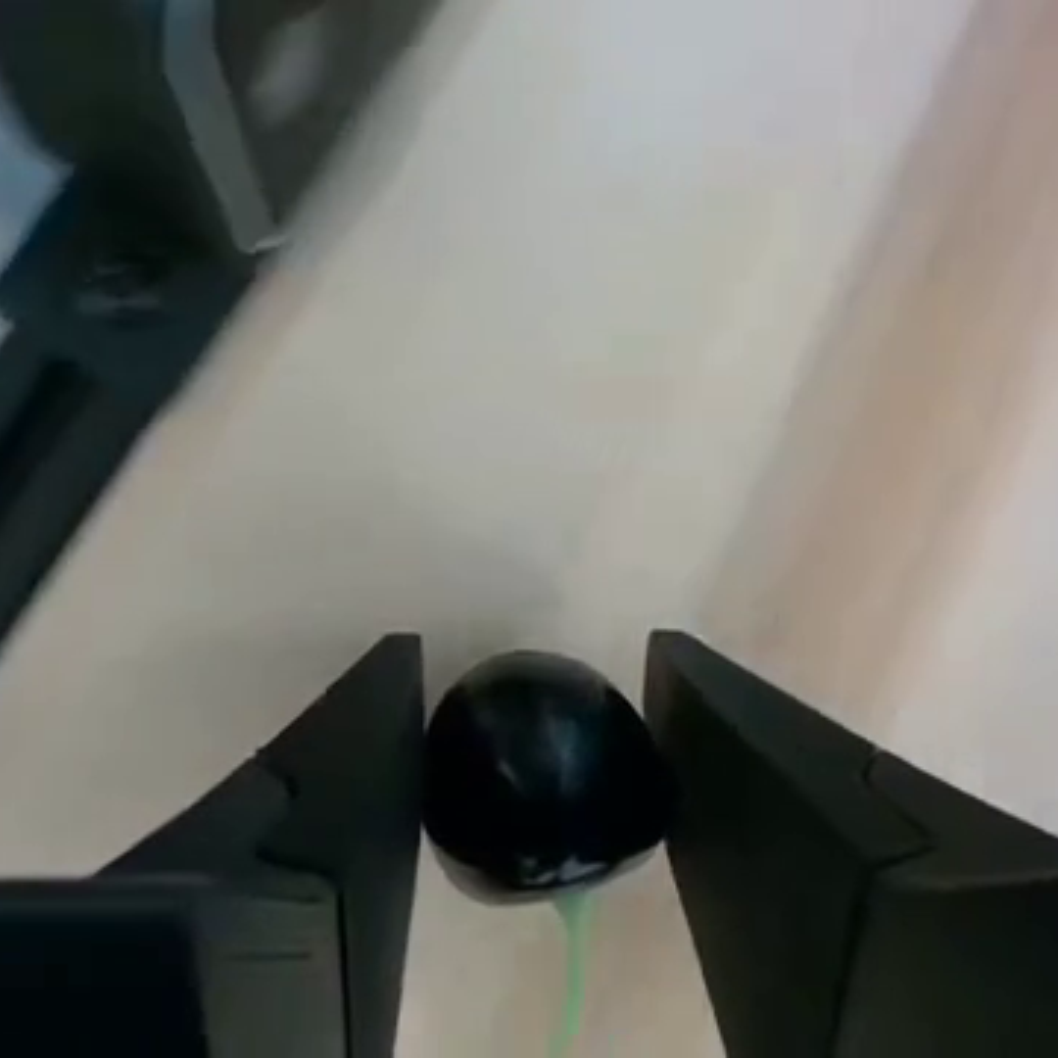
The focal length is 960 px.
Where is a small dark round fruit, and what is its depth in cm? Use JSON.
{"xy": [548, 789], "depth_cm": 9.1}
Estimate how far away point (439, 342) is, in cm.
12.1
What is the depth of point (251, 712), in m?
0.112
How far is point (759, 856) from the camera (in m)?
0.075
